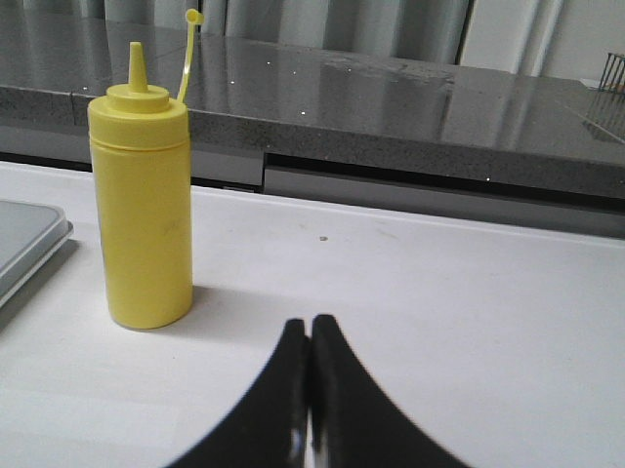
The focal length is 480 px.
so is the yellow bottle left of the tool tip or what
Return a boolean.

True

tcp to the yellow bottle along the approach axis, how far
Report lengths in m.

About 0.193 m

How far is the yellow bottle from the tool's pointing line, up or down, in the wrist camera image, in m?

0.013 m up

